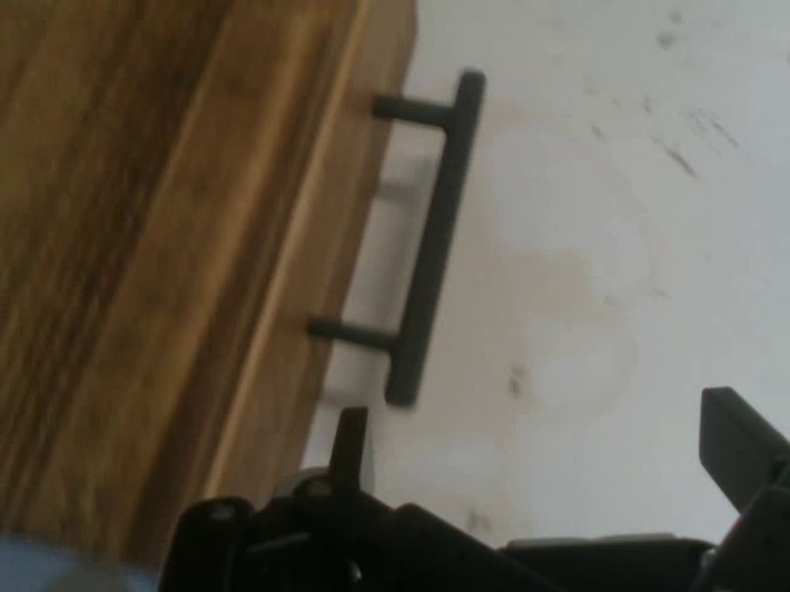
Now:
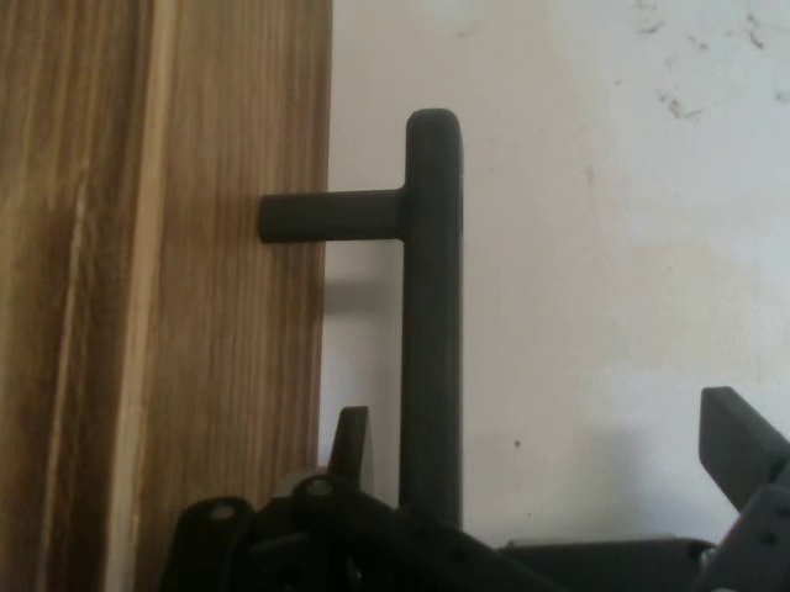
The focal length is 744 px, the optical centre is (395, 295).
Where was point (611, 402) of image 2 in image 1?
[531, 273]
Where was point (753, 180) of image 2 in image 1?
[632, 178]
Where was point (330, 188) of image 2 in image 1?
[394, 133]
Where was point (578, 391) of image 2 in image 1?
[514, 264]
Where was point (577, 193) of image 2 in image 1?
[536, 164]
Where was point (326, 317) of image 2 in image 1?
[376, 199]
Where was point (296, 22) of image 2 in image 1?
[407, 31]
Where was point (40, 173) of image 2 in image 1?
[320, 18]
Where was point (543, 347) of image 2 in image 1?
[499, 238]
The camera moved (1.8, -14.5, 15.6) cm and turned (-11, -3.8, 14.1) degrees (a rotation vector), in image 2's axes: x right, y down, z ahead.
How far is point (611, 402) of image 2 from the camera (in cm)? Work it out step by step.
Same point in image 1: (531, 273)
Lens distortion: small
Without the rotation = (531, 273) rotated by (11, 3.8, -14.1) degrees = (559, 87)
Shift in y = 87 - 402 = -315 px
Pixels from centre = 87 - 295 = -208 px
Depth = (focal length * move down - pixels from centre * move ahead) / shift = (744 * (-14.5) - (-208) * 15.6) / (-315) = (-10788 - (-3244.8)) / (-315) = -7543.2 / (-315) = 23.9 cm
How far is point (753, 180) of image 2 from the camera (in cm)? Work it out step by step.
Same point in image 1: (632, 178)
Lens distortion: small
Without the rotation = (632, 178) rotated by (11, 3.8, -14.1) degrees = (646, -45)
Shift in y = -45 - 180 = -225 px
Pixels from centre = -45 - 295 = -340 px
Depth = (focal length * move down - pixels from centre * move ahead) / shift = (744 * (-14.5) - (-340) * 15.6) / (-225) = (-10788 - (-5304)) / (-225) = -5484 / (-225) = 24.4 cm
